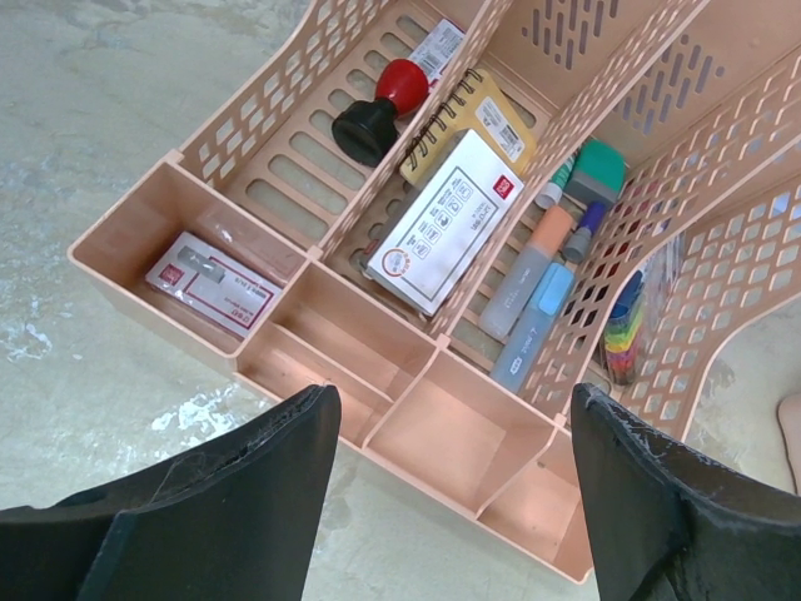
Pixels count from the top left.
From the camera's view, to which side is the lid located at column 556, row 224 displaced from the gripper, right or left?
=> Right.
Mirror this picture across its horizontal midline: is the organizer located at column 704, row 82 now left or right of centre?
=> Right.
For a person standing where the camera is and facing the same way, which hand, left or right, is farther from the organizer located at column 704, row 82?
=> Left.
